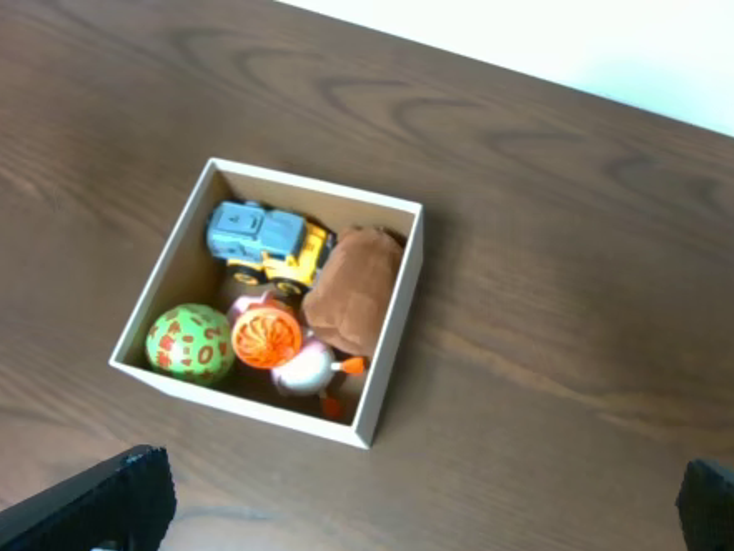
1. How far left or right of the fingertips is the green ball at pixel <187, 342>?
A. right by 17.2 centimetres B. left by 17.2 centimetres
B. left by 17.2 centimetres
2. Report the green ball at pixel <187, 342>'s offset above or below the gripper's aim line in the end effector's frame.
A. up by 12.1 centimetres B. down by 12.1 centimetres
B. down by 12.1 centimetres
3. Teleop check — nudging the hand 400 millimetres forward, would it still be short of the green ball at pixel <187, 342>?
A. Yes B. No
B. No
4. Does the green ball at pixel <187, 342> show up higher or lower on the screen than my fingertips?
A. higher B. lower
A. higher
